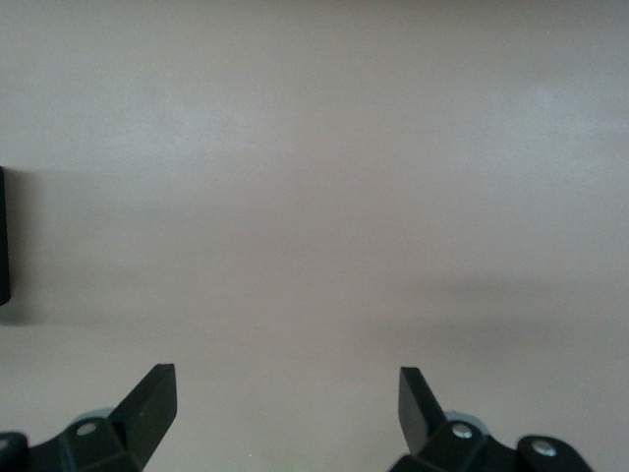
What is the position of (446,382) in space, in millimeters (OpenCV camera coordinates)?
(209, 233, 611)

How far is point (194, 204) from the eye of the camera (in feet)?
1.93

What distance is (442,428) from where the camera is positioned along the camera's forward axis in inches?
4.38

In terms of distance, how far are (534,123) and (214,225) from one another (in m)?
0.51

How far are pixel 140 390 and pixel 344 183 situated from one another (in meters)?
0.48

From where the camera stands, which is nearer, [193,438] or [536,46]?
[536,46]

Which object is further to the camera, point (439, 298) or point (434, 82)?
point (439, 298)

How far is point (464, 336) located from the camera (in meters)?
0.60

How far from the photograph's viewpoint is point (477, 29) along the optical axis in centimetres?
54.8

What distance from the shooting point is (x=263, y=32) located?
55.7cm

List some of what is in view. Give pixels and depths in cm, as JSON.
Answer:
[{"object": "box", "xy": [4, 236], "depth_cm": 59.8}]

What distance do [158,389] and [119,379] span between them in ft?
1.92

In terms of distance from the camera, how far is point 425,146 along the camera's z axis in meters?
0.57

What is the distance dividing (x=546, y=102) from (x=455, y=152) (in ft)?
0.49

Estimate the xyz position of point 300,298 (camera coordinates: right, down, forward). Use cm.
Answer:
(-2.6, 9.6, 60.2)

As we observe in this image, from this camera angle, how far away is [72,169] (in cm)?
58.9

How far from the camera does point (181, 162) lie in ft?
1.91

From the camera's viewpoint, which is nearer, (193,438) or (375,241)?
(375,241)
